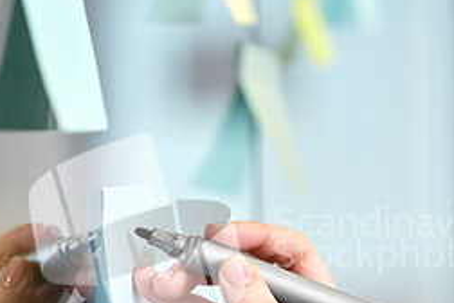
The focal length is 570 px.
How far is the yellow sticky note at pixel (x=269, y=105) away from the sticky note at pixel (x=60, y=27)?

About 8.3 cm.

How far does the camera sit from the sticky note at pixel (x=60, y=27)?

About 20.6 cm.

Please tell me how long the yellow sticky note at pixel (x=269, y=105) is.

About 6.2 cm.

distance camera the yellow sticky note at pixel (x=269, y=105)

About 22.9 cm.

